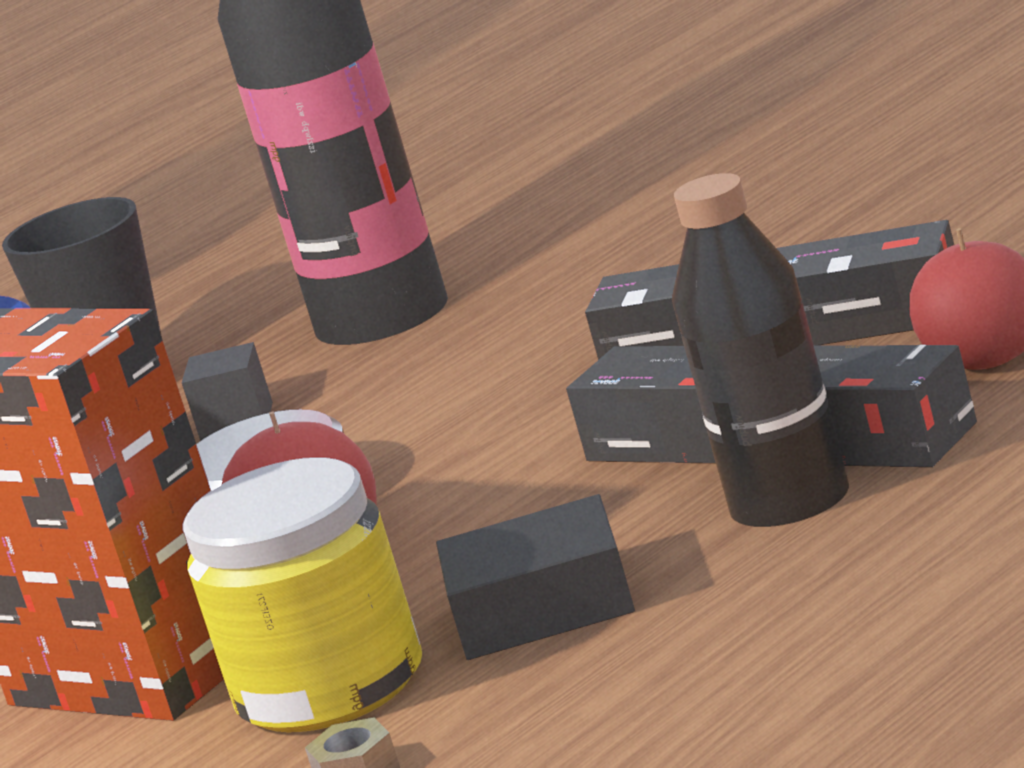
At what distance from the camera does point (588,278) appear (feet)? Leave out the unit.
6.7
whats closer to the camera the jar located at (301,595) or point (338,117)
jar located at (301,595)
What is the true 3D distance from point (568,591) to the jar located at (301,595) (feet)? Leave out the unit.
0.4
